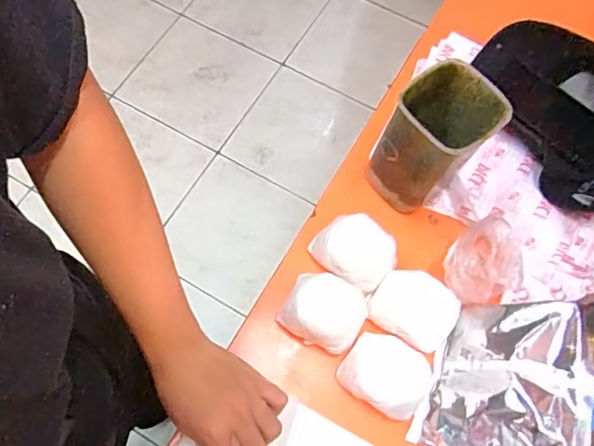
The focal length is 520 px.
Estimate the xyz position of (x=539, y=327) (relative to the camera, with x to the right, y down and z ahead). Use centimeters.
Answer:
(23.9, 10.6, 55.2)

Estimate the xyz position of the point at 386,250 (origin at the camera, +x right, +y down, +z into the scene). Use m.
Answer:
(0.098, 0.033, 0.607)

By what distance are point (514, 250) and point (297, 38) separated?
1.421m

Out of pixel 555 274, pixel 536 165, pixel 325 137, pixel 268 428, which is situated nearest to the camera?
pixel 268 428

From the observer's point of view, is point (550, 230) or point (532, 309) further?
point (550, 230)

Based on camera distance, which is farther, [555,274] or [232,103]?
[232,103]

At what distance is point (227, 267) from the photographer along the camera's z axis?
1447mm

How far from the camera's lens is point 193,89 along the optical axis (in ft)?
5.607

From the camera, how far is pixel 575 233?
693 mm

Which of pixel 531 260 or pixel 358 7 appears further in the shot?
pixel 358 7

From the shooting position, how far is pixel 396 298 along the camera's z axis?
60.2 centimetres

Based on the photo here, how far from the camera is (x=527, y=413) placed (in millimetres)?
503

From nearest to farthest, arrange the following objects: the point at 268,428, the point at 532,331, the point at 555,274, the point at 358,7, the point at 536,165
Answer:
the point at 268,428 → the point at 532,331 → the point at 555,274 → the point at 536,165 → the point at 358,7

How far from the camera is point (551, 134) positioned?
0.760 meters

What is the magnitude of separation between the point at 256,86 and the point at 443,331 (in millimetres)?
1329

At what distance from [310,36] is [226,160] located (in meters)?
0.584

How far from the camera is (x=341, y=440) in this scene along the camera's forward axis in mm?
549

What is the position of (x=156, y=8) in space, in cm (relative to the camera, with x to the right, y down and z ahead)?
(-49.3, -73.9, 183.9)

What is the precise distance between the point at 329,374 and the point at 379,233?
0.167 meters

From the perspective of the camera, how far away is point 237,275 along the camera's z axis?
143.4cm

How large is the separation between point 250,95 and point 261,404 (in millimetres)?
1420

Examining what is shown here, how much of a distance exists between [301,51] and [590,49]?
1169mm

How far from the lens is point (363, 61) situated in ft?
6.095
